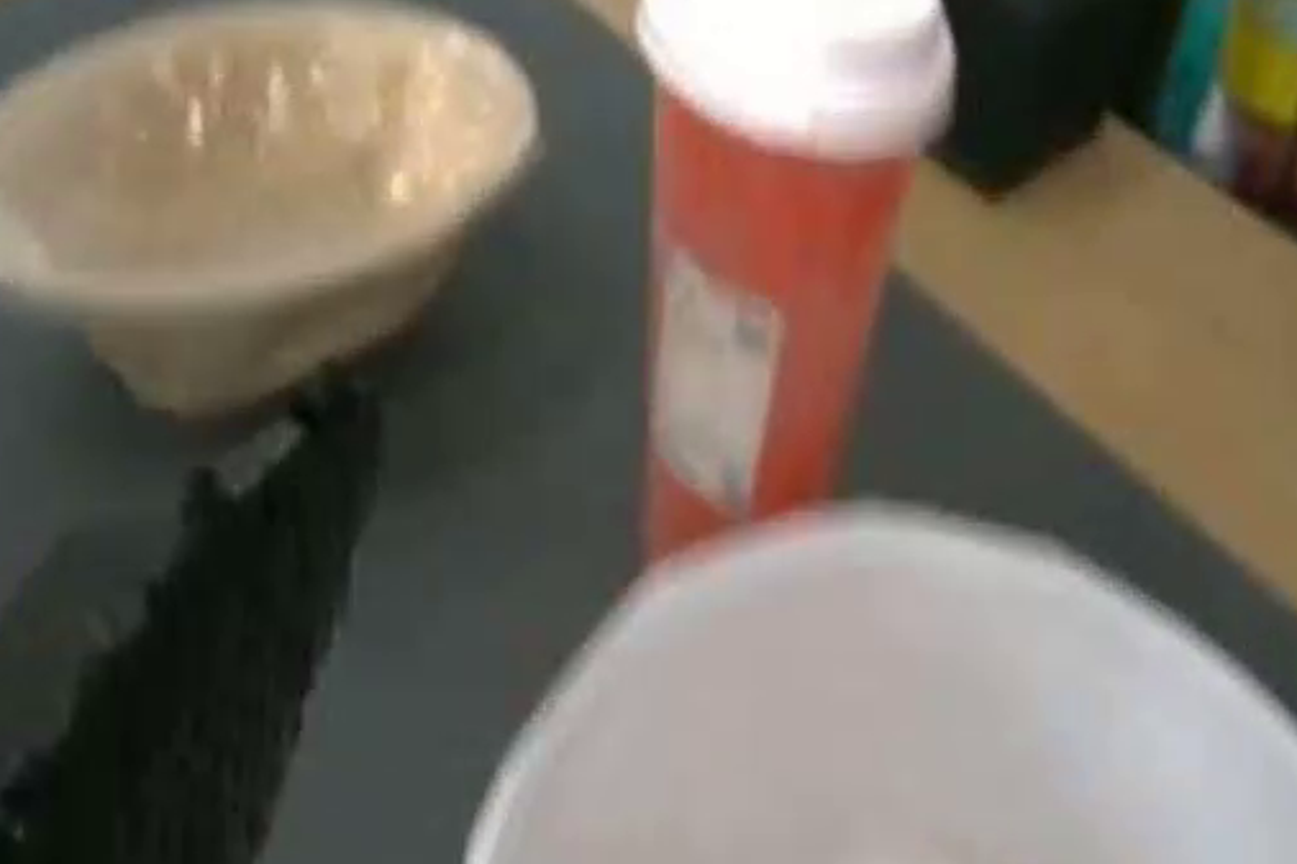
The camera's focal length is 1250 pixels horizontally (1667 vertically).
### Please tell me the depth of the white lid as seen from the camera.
Approximately 32.8 centimetres.

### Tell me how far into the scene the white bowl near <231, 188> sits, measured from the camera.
Approximately 50.6 centimetres.

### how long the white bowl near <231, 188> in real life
Approximately 20.1 centimetres.

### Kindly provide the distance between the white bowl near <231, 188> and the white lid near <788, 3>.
Approximately 28.9 centimetres.

